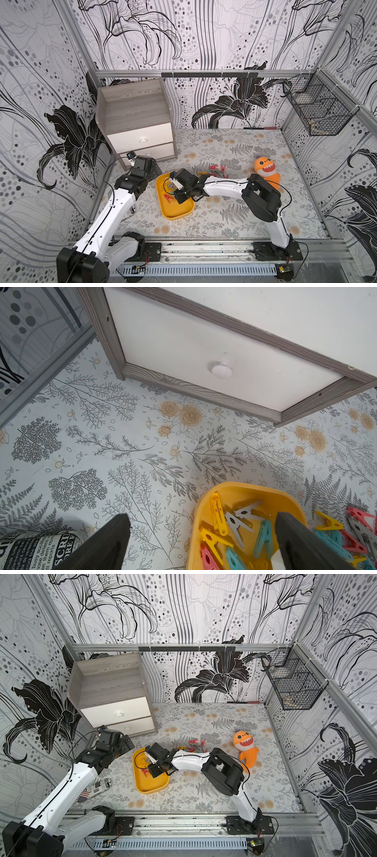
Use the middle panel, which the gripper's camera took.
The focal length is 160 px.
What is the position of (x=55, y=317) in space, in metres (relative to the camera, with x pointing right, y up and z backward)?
(-0.234, 0.184, -0.301)

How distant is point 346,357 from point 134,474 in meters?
0.290

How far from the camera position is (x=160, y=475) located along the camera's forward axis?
0.259 m

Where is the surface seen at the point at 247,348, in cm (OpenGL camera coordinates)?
(7.0, 8.7, -18.2)

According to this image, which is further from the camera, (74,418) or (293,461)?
(293,461)

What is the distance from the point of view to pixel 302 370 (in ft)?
0.621

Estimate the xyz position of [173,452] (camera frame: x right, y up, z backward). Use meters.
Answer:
(-0.024, -0.037, -0.271)

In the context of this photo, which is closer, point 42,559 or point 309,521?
point 42,559

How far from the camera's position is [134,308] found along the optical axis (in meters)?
0.173

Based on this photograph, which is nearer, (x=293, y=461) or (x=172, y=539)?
(x=172, y=539)

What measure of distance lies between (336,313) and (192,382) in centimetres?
19.3

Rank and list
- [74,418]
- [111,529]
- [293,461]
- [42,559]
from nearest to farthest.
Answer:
[111,529], [42,559], [74,418], [293,461]

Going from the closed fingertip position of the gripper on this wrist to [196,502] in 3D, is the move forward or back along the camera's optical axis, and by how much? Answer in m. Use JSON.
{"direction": "forward", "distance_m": 0.161}

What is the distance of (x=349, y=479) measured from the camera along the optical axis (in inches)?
12.18

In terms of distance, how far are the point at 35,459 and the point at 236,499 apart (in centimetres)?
30.5

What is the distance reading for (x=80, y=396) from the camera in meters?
0.270

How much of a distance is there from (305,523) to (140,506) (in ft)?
0.806

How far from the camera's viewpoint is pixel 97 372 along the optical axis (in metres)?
0.283

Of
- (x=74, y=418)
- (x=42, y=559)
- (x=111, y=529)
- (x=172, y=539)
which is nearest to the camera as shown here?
(x=111, y=529)

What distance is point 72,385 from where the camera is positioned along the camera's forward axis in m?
0.273

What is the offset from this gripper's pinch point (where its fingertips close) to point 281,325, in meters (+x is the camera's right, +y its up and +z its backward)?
(0.072, 0.133, -0.036)

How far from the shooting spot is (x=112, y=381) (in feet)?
0.931

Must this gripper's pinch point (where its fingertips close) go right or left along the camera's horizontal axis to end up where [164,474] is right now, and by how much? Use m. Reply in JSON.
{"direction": "left", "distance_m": 0.046}

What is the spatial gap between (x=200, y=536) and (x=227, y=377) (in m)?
0.225

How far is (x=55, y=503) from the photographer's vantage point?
0.230 metres

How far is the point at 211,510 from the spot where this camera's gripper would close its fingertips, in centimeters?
17.5

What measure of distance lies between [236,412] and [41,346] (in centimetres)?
37.3
